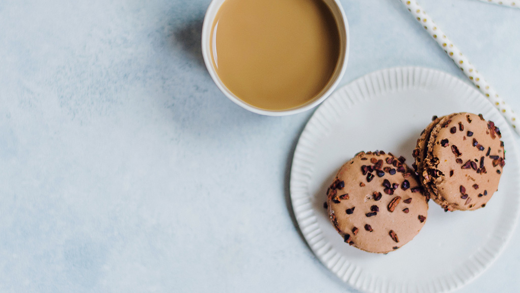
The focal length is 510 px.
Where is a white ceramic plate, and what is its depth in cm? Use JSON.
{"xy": [397, 133], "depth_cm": 28.4}
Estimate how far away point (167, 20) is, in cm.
28.7
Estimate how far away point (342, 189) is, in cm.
26.5
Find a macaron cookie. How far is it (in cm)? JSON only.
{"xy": [377, 202], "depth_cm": 26.4}
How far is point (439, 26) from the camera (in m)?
0.30
